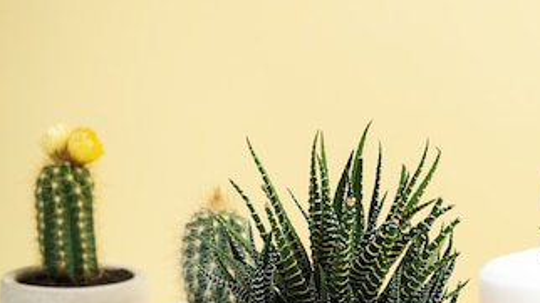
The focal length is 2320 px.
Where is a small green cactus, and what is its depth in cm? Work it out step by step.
Position in the image: (67, 205)
Opposite edges: (67, 129), (67, 282)
Size in the image = 282 - 129 = 153 px
Physical size ≈ 8.4 cm
Depth = focal length × physical size / size in the image = 2320 × 8.4 / 153 = 127.4 cm
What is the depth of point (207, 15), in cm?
144.2
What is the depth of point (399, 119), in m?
1.369
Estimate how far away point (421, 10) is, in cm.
135.0
